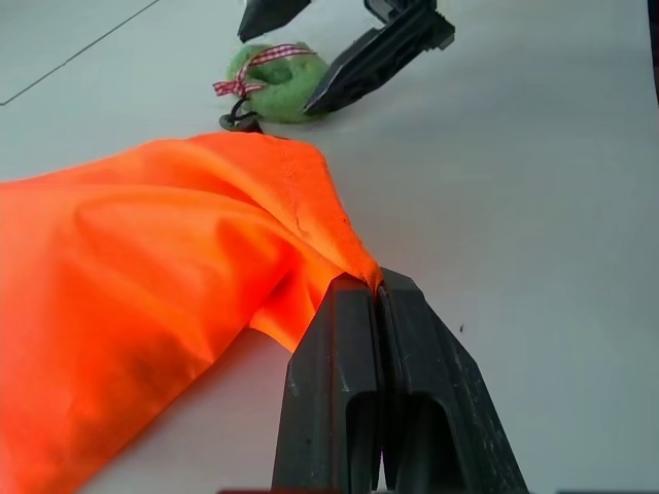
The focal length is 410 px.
How far away from the viewer does pixel (250, 266) sit? In cm, please.
12.4 cm
In this picture, how far from the camera is pixel (24, 89)? In cm, please.
29.2 cm
camera to pixel (140, 211) distance pls
In cm, please.
12.6 cm
how far pixel (39, 367) from pixel (266, 307)
In cm, please.
7.0 cm
Farther one, pixel (235, 218) or pixel (390, 71)?
pixel (390, 71)
